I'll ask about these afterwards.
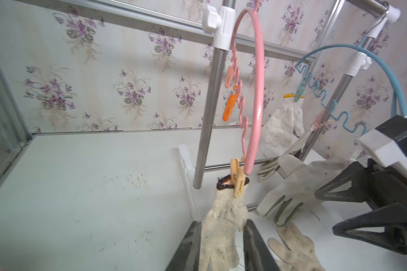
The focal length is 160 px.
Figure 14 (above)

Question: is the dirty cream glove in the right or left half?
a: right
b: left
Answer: a

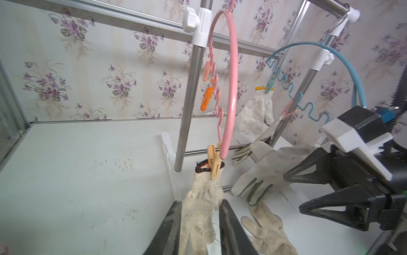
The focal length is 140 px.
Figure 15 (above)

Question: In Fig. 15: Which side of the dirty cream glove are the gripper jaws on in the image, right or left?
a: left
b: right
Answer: a

